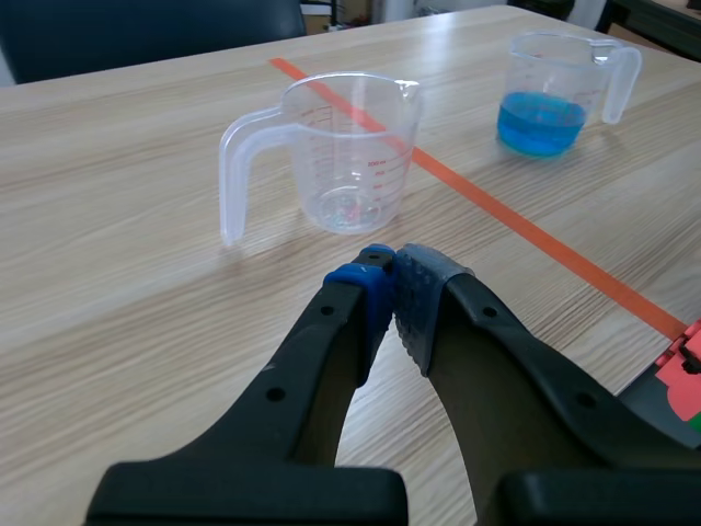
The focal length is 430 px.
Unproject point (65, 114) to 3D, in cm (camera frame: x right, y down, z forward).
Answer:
(-29.8, -16.1, 43.8)

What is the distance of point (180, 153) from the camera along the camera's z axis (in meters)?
0.393

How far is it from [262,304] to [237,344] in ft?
0.107

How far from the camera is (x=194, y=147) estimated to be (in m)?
0.402

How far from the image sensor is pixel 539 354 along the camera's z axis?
7.5 cm

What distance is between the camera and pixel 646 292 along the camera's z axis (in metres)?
0.287

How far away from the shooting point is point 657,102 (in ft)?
1.698

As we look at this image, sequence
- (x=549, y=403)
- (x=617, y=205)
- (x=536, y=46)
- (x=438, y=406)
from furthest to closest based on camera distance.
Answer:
(x=536, y=46)
(x=617, y=205)
(x=438, y=406)
(x=549, y=403)

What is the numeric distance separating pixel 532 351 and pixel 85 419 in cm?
22.1

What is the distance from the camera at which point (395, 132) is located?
0.256 meters

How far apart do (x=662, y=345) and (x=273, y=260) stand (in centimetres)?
24.9

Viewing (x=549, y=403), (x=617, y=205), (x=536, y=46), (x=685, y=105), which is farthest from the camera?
(x=685, y=105)

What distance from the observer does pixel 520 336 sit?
0.264ft

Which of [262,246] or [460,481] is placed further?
[262,246]

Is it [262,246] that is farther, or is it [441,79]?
[441,79]

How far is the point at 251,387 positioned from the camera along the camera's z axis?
70 millimetres

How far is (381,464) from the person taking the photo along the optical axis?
20.1cm

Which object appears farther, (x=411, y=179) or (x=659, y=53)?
(x=659, y=53)

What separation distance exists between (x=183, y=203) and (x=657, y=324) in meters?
0.344

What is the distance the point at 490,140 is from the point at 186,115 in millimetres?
313

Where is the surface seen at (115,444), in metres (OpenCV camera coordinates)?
(-0.113, 0.082, 0.202)

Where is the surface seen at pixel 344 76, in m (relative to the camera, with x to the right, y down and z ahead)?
(-0.007, -0.138, 0.303)

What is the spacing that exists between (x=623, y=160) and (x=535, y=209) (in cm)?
14.3
